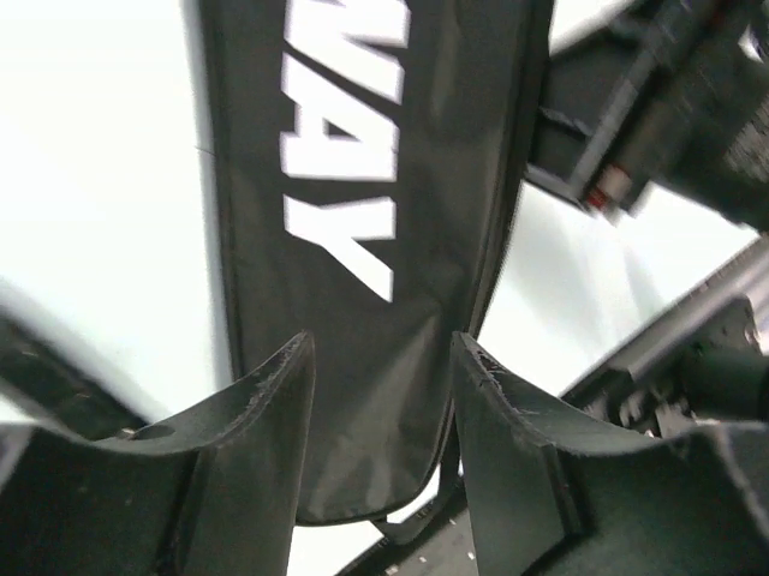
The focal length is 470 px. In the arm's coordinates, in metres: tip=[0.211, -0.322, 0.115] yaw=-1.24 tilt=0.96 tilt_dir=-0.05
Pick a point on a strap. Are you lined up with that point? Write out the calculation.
Strap: at (404, 533)
Going straight down, the gripper lands at: (293, 325)
Gap right in the picture ~ 0.071 m
Gap up in the picture ~ -0.130 m
Picture right, in the arm's axes = (cos(yaw), sin(yaw)) = (cos(-1.24), sin(-1.24)) = (0.325, -0.946)
Picture up, in the arm's axes = (-sin(yaw), cos(yaw)) = (0.946, 0.325)
Move = gap right * picture right + gap up * picture up = 0.071 * (0.325, -0.946) + (-0.130) * (0.946, 0.325) = (-0.100, -0.109) m
New position = tip + move = (0.211, -0.322) + (-0.100, -0.109) = (0.111, -0.431) m
Distance to move = sqrt((-0.100)**2 + (-0.109)**2) = 0.148 m
Lined up (within 0.02 m)? 0.148 >= 0.02, so no
